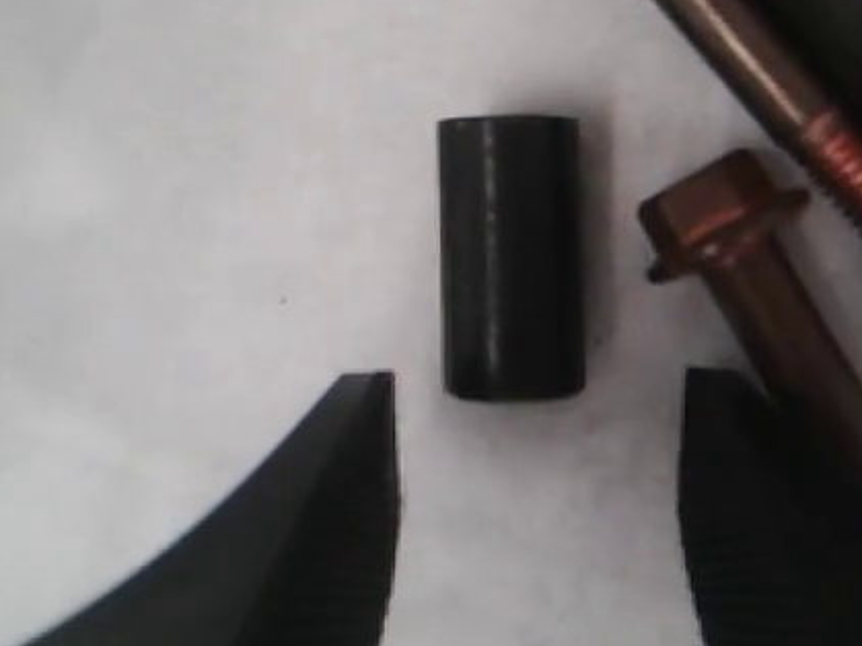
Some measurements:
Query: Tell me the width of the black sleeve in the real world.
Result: About 0.7 inches
